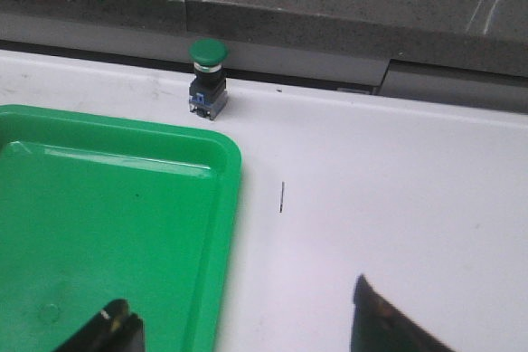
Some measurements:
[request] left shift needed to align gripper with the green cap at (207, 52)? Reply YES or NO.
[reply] YES
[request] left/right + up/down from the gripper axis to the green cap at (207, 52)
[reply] 34 millimeters left, 59 millimeters up
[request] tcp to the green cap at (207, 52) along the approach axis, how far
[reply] 367 millimeters
